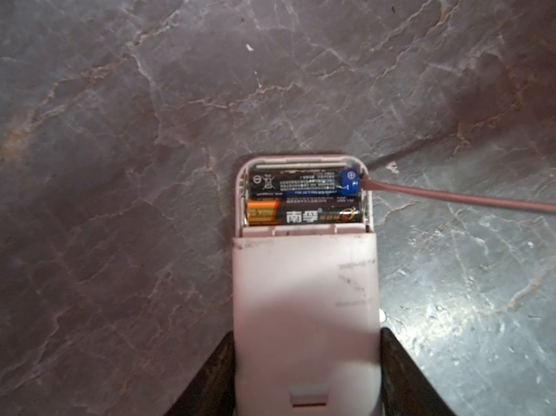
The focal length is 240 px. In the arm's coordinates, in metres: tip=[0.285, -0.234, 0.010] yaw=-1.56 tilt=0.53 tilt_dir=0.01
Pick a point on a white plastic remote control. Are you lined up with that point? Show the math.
White plastic remote control: at (304, 291)
Where the gripper would land: (305, 345)
Gap right in the image: about 0.000 m
Gap up in the image: about 0.023 m
Image right, in the arm's axes = (cos(yaw), sin(yaw)) = (cos(-1.56), sin(-1.56)) = (0.011, -1.000)
Image up, in the arm's axes = (-sin(yaw), cos(yaw)) = (1.000, 0.011)
Move = gap right * image right + gap up * image up = 0.000 * (0.011, -1.000) + 0.023 * (1.000, 0.011) = (0.023, 0.000) m
Target = tip + move = (0.285, -0.234) + (0.023, 0.000) = (0.308, -0.234) m
Length of the move = sqrt(0.023^2 + 0.000^2) = 0.023 m
Lined up (within 0.02 m)? 0.023 >= 0.02, so no
